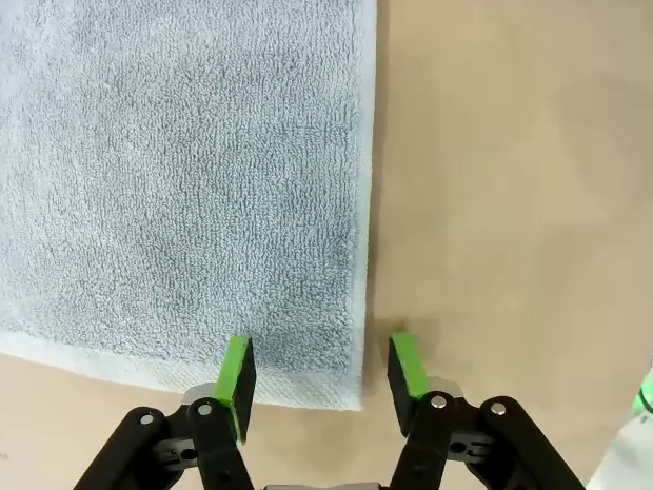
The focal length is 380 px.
Tell me the distance from the viewpoint to the pale blue-grey towel at (176, 170). (in centimetres) Just the number. Answer: 13.9
Can you tell me whether the spot at pixel (373, 125) or the spot at pixel (280, 372) is closer to the camera? Answer: spot at pixel (373, 125)
How far back from the lens is the spot at pixel (378, 249) (centimetres)? Just the number. Answer: 14.3
what's the real distance the pale blue-grey towel at (176, 170) to the spot at pixel (177, 132)
(in centimetres) Just the number. Answer: 1.5
Would you say the spot at pixel (297, 90) is behind the spot at pixel (458, 453), depth-wise, from the camera's view? True or false? Answer: true
Estimate the distance that separates the spot at pixel (458, 453) and the spot at pixel (373, 125). (in centimetres) Just the number. Answer: 11.1
What is the direct line distance between the spot at pixel (378, 249) and the spot at pixel (297, 90) (centimetres)? Just the number. Answer: 6.6
